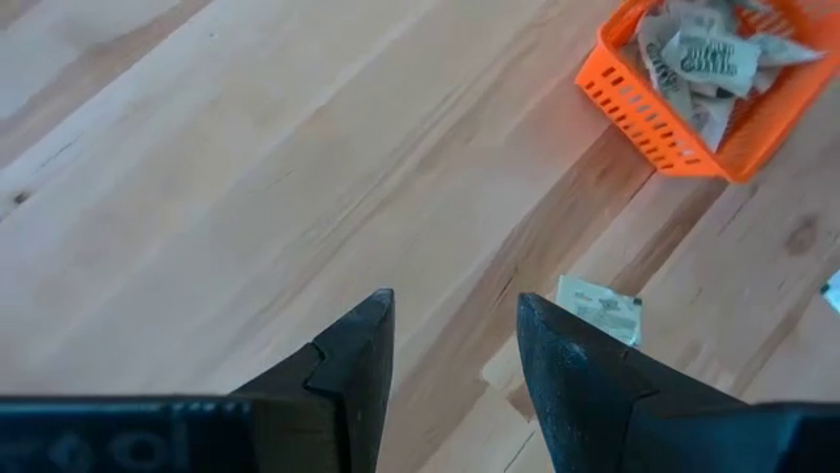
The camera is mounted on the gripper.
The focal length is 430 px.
Looking at the gripper, you'd find the packet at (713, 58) off to the right in this shot.
On the horizontal axis of the image, the gripper is positioned relative to the orange bin at (782, 109) on the left.
